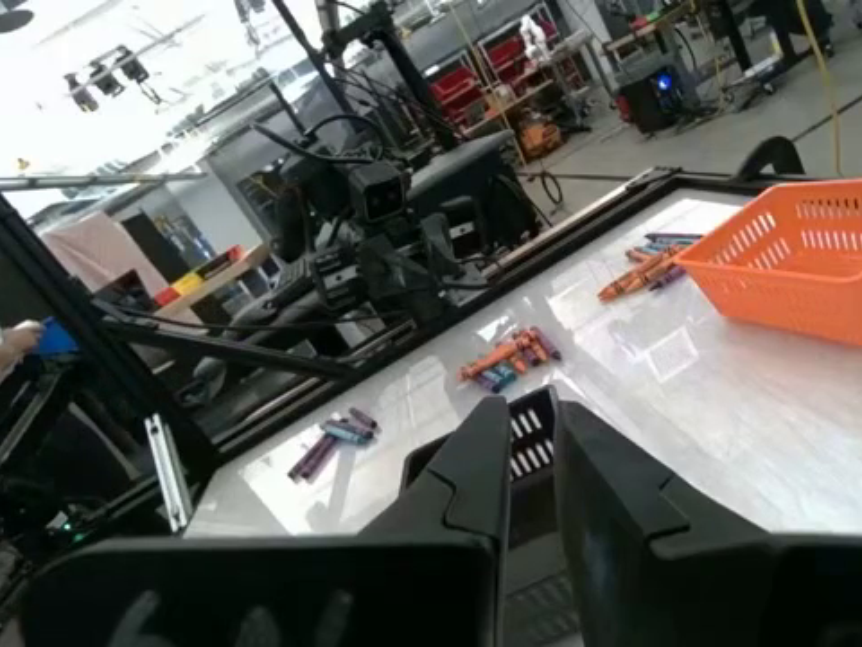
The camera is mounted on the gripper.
* **the black basket at (539, 617) height off gripper centerline, wrist view (inches):** 7 down
* **gripper lateral delta to the orange basket at (839, 252) (inches):** 10 right
* **fingertip distance (the purple crayon at (545, 340)) (inches):** 17
* **tool tip to the black basket at (539, 617) along axis (inches):** 5
